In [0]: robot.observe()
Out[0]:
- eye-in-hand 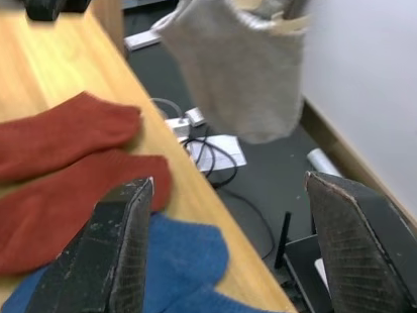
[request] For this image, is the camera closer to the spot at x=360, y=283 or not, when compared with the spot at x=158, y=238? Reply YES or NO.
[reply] YES
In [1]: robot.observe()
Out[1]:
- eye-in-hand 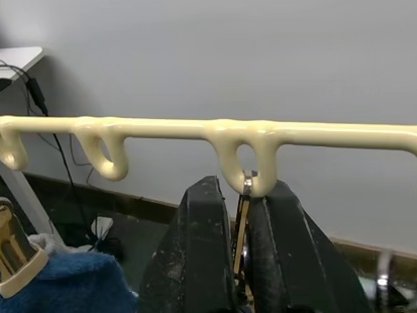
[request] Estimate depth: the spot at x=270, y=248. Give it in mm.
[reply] about 72 mm
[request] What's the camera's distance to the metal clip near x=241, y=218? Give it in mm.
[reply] about 84 mm
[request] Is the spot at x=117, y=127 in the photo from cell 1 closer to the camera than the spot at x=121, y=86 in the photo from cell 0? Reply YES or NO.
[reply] YES
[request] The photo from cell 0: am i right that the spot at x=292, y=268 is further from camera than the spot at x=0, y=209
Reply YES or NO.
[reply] YES
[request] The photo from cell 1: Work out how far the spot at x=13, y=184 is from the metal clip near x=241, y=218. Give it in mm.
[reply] about 1050 mm
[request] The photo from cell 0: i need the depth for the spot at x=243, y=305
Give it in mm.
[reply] about 316 mm
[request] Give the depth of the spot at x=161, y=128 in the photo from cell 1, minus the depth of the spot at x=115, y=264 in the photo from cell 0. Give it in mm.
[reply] 29 mm
